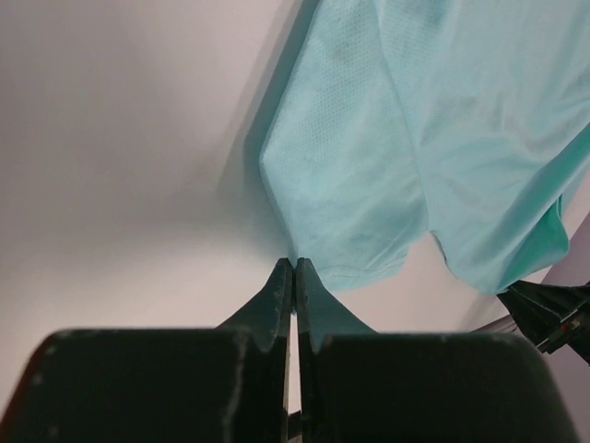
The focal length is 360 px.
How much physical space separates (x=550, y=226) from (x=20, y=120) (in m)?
0.535

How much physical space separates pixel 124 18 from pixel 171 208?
64mm

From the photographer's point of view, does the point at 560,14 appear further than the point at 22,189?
Yes

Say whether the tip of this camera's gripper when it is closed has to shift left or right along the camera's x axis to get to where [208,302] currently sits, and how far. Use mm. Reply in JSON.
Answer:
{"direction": "left", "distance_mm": 42}

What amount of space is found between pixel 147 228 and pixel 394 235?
0.154m

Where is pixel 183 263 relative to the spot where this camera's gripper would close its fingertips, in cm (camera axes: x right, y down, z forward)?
(-4.7, -0.1, 0.6)

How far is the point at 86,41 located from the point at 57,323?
0.326 ft

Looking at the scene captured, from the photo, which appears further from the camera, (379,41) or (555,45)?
(555,45)

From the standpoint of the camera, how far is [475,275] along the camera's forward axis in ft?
1.288

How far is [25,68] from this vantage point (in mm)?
92

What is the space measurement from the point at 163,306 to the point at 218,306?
0.096ft

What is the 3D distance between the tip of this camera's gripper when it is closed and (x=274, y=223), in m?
0.033

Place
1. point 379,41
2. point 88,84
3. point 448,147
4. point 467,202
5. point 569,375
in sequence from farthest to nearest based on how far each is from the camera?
point 569,375
point 467,202
point 448,147
point 379,41
point 88,84

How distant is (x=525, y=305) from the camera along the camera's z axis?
0.500 metres

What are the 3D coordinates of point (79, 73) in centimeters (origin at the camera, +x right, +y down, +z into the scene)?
(-6.1, -4.2, 9.9)

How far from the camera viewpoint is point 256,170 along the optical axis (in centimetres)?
15.3

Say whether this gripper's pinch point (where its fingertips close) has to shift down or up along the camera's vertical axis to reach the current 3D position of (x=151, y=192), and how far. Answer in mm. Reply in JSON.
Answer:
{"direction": "up", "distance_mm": 29}

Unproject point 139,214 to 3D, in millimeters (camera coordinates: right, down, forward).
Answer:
(-58, -4, 131)

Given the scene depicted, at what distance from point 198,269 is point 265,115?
7.3 cm

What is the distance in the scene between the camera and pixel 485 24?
7.88 inches

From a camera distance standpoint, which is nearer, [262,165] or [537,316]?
[262,165]

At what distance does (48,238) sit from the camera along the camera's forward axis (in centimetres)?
11.6

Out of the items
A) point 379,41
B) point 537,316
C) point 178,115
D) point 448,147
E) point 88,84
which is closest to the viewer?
point 88,84

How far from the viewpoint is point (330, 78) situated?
0.146 m

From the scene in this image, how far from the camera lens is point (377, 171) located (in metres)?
0.200

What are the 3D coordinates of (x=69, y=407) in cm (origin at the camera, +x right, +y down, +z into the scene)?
(-1.9, 1.5, 3.0)

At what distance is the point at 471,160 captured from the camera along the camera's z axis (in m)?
0.260
